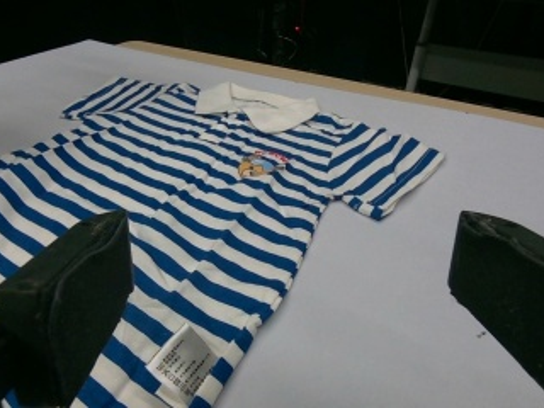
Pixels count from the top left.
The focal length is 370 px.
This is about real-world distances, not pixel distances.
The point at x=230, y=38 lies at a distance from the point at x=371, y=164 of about one thousand eight hundred twenty-four millimetres.
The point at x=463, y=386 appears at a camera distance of one hundred seventy-one millimetres.
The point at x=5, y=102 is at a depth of four hundred nine millimetres.
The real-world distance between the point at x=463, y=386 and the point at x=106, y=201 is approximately two hundred forty-eight millimetres.
